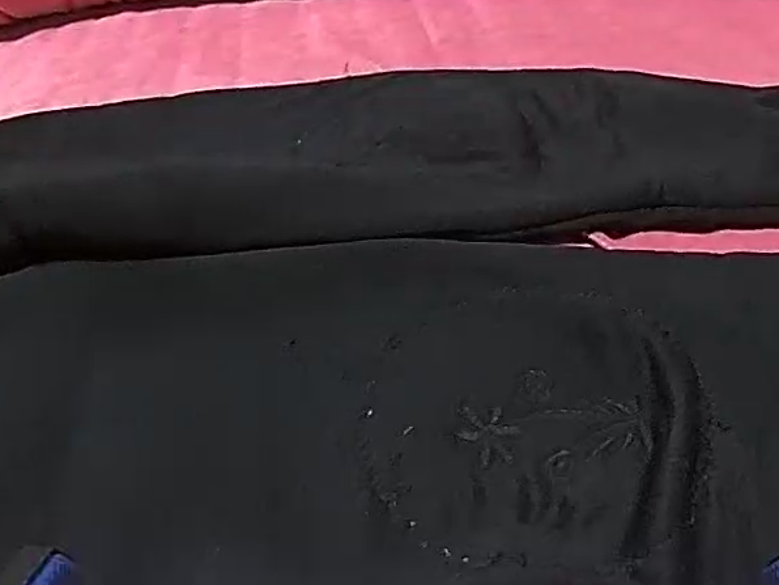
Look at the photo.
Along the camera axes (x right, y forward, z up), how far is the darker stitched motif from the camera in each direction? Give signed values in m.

(0.053, 0.300, -0.048)

